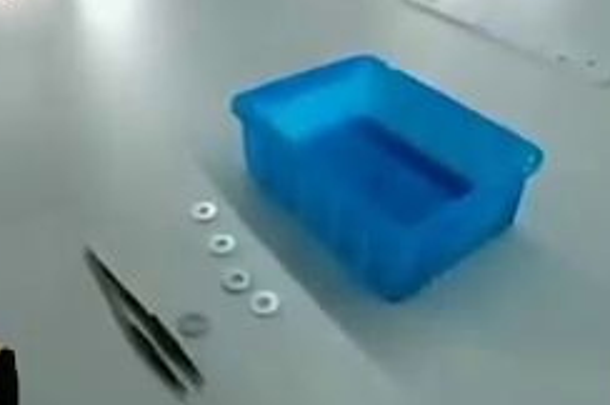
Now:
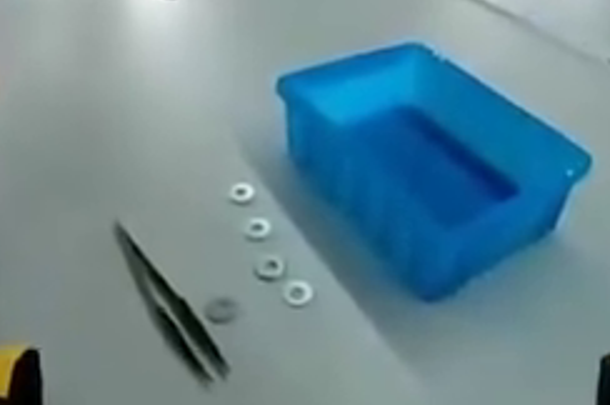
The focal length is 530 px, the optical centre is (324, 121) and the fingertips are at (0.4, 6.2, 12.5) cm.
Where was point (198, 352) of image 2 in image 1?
[172, 365]
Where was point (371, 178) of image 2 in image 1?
[330, 189]
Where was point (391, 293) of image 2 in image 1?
[355, 297]
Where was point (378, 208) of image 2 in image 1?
[338, 216]
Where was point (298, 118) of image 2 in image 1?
[255, 135]
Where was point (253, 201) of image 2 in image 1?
[216, 218]
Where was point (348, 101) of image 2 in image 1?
[304, 115]
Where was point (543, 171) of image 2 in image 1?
[498, 169]
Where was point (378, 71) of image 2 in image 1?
[332, 84]
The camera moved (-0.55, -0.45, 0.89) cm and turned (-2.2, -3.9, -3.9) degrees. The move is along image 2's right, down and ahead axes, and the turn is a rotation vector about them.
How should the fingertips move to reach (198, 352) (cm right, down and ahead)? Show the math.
In image 1: (172, 365)
Lens distortion: too large to triangulate
Depth ≈ 22.8 cm
Right of the camera ≈ -6.0 cm
Down from the camera ≈ 10.9 cm
Offset = (right, down, depth) - fingertips = (-6.0, 10.9, 22.8) - (0.4, 6.2, 12.5) = (-6.4, 4.7, 10.3) cm
Between the fingers? no
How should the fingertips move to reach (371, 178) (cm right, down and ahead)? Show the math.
In image 1: (330, 189)
Lens distortion: small
Corrected for the turn = (330, 189) rotated by (2.2, 3.9, 3.9) degrees = (362, 170)
Shift in x = 362 - 371 = -9 px, too small to triangulate
Depth ≈ 27.1 cm
Right of the camera = (x - centre x) * depth / focal length = (371 - 324) * 27.1 / 530 = 2.4 cm
Down from the camera = (y - centre y) * depth / focal length = (178 - 121) * 27.1 / 530 = 2.9 cm
Offset = (right, down, depth) - fingertips = (2.4, 2.9, 27.1) - (0.4, 6.2, 12.5) = (2.0, -3.3, 14.6) cm
Between the fingers? no
